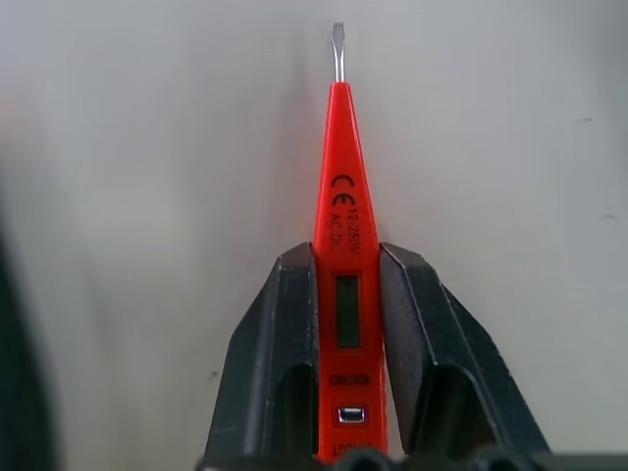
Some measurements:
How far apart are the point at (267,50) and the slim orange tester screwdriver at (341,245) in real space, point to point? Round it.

About 6 centimeters

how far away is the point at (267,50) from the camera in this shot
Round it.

About 10 centimeters

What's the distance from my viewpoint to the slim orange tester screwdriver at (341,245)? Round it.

About 9 centimeters

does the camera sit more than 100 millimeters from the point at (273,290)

No

